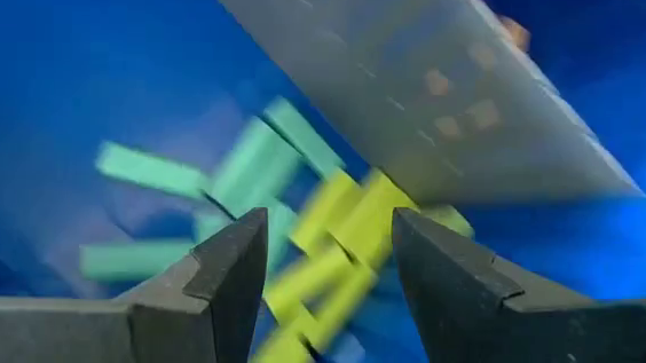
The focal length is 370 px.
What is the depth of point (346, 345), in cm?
27.4
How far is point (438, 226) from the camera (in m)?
0.091
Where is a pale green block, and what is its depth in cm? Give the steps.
Pixel: (127, 164)
Edges: (99, 156), (202, 187)
Size in the image = √((202 - 99)² + (187 - 156)²) = 108 px
True size ≈ 7.7 cm
Depth = focal length × true size / size in the image = 370 × 7.7 / 108 = 26.4 cm
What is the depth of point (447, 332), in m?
0.076
